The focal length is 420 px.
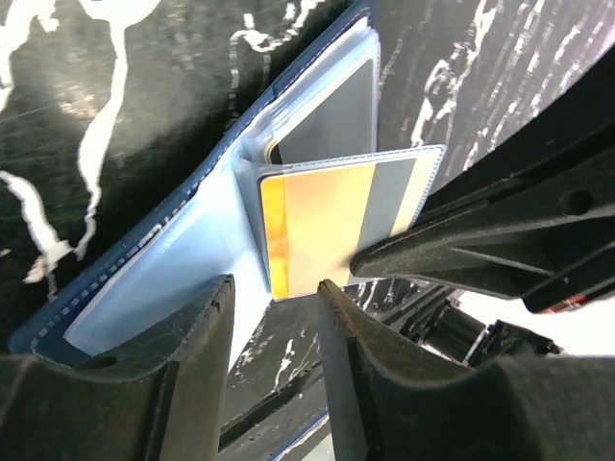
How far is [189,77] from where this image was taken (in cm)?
11.3

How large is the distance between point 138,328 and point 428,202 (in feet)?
0.37

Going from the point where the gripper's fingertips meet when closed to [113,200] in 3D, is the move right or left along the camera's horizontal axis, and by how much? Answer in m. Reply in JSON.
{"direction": "left", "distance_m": 0.041}

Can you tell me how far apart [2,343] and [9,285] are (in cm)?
1.8

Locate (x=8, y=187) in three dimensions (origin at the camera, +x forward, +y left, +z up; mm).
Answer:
(89, 68, 10)

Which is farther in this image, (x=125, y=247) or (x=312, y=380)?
(x=312, y=380)

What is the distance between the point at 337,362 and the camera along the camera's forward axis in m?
0.10

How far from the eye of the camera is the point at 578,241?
162mm

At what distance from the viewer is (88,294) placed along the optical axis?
10.8 centimetres

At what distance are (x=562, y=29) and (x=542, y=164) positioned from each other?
341 mm

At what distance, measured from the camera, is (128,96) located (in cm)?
10.1

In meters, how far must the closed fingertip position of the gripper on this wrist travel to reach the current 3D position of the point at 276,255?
0.01

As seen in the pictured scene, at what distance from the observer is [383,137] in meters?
0.22

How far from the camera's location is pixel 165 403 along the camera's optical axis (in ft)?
0.20

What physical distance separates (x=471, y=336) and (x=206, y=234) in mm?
483

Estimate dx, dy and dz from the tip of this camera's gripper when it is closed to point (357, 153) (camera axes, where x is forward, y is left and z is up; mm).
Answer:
(25, -33, 51)

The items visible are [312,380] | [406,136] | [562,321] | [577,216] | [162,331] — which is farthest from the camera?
[562,321]

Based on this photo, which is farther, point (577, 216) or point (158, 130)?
point (577, 216)

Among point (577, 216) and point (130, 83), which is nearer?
point (130, 83)

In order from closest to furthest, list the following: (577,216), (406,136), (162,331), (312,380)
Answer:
(162,331), (577,216), (406,136), (312,380)

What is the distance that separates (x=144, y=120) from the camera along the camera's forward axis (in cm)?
10.8

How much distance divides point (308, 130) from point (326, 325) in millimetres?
63

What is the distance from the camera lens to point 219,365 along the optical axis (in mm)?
115

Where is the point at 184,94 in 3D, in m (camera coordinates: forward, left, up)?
(0.114, 0.034, 0.038)

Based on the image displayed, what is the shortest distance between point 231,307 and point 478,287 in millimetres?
110

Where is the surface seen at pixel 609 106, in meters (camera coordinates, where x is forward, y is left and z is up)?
(0.138, -0.096, 0.040)

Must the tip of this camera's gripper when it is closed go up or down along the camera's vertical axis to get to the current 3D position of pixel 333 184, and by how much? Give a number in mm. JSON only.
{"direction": "up", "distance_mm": 33}
